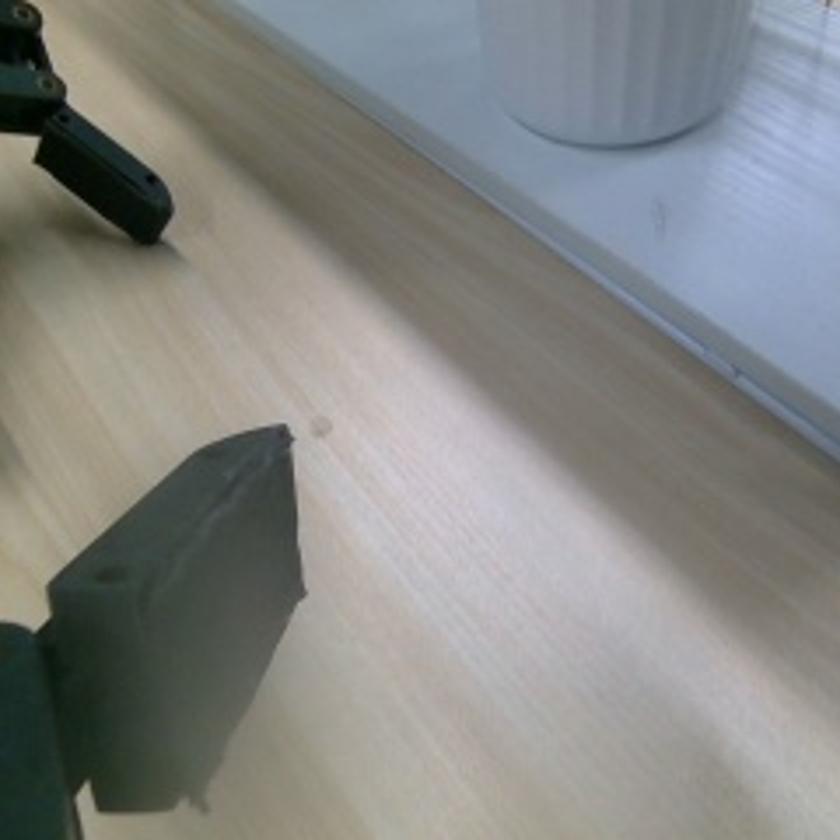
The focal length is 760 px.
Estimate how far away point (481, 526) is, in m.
0.177
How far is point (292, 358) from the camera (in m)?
0.211
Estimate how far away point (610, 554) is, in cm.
17.1
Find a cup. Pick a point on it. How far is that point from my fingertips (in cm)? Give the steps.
Where the fingertips would meet: pixel (576, 463), depth ≈ 11.2 cm
Cup: pixel (614, 71), depth ≈ 20.8 cm
Forward = object depth - fingertip depth = 20.8 - 11.2 = 9.6 cm
Right of the fingertips ≈ 1.8 cm
Down from the fingertips ≈ -10.2 cm
Distance = √(forward² + right² + down²) = √(9.6² + 1.8² + (-10.2)²) = 14.1 cm
